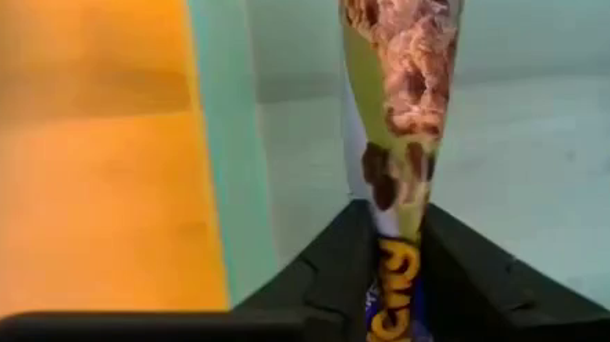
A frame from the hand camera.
How should I move — left/right, up/down — so the gripper aims at the blue-wrapped granola bar seen at (399, 61)? No need to be exact. left by 0 cm, then up by 4 cm
i need the depth for the blue-wrapped granola bar seen at (399, 61)
No need to be exact. 8 cm
